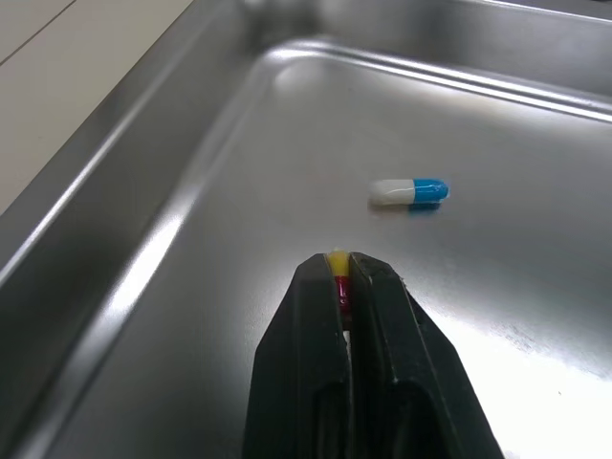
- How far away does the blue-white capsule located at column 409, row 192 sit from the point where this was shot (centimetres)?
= 11.3
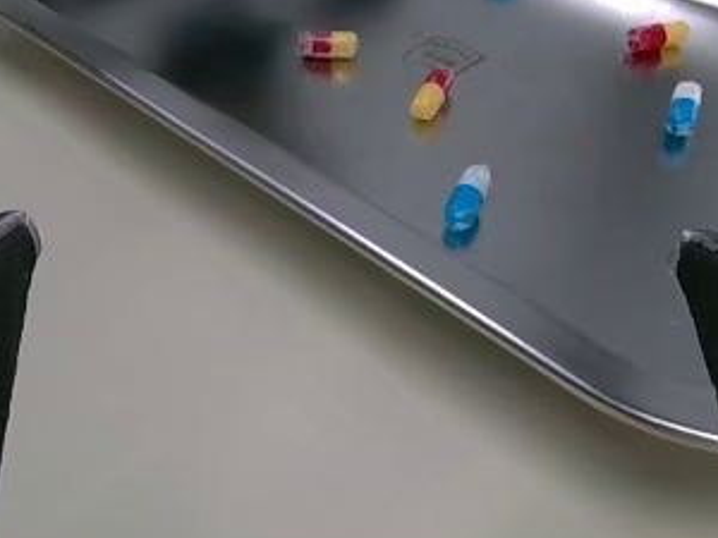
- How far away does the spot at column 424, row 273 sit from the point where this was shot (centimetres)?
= 18.2
